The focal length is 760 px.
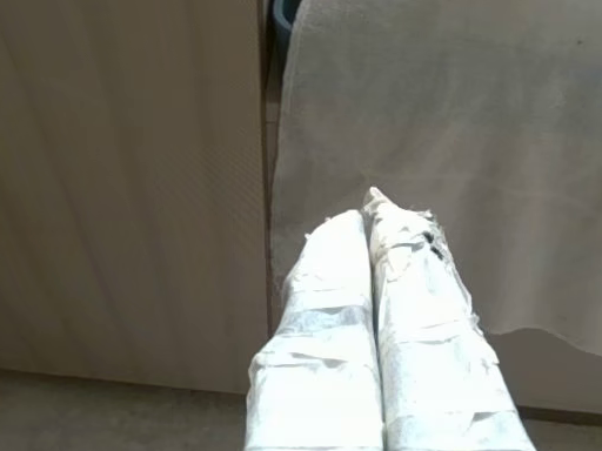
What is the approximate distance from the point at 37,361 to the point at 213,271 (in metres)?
0.26

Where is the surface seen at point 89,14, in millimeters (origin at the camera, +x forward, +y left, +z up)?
(334, 93, 92)

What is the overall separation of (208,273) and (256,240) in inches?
2.23

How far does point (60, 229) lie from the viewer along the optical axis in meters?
0.48

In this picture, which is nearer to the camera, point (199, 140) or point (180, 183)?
point (199, 140)

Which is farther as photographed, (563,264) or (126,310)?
(126,310)

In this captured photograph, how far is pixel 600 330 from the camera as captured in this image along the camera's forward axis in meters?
0.52

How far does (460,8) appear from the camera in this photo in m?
0.34

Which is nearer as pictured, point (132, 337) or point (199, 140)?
point (199, 140)

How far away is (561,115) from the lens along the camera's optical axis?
37.2 cm

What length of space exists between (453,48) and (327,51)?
0.06 meters

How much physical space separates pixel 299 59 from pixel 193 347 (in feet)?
1.02

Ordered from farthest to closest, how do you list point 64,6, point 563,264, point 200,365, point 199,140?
point 200,365 → point 563,264 → point 199,140 → point 64,6

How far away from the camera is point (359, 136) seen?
395 millimetres

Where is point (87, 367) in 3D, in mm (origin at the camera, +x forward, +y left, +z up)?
(667, 192, -128)

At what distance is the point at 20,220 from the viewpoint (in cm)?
48.0

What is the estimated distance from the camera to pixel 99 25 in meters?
0.34

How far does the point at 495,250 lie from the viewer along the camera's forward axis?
1.511 ft

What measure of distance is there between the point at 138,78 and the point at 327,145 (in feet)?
0.34

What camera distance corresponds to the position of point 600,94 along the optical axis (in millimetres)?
359

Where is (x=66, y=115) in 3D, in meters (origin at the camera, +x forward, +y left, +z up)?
(0.392, 0.122, 0.056)

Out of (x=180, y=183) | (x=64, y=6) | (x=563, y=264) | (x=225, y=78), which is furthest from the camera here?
(x=563, y=264)

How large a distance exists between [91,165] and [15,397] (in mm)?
391
